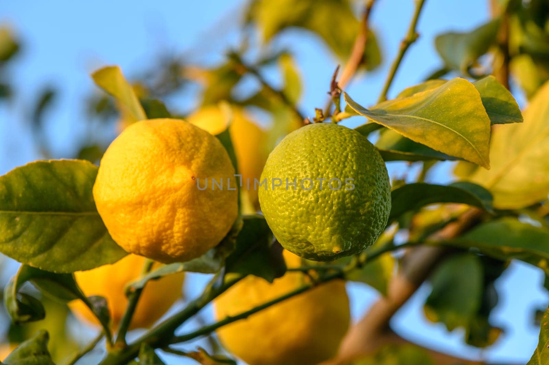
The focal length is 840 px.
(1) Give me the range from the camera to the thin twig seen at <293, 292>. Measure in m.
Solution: It's roughly 0.437 metres from the lens.
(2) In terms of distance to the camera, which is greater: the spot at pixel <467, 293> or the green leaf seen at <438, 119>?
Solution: The spot at pixel <467, 293> is further away.
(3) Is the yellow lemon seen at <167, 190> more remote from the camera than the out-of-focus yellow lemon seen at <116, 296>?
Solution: No.
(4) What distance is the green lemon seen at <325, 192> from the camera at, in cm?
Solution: Its depth is about 33.5 centimetres.
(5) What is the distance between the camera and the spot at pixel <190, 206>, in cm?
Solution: Approximately 37.2 centimetres.
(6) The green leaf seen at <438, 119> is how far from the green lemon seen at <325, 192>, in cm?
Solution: approx 5.3 centimetres
